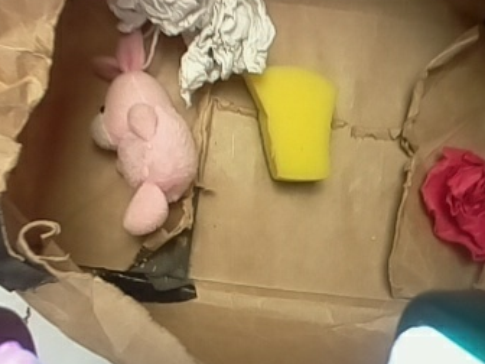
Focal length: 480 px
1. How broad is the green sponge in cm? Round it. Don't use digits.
Three centimetres
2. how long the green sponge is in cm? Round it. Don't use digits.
Five centimetres
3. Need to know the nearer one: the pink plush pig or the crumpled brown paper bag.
The crumpled brown paper bag
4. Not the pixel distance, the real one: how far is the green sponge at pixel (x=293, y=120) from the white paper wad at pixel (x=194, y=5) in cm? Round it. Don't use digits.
Seven centimetres
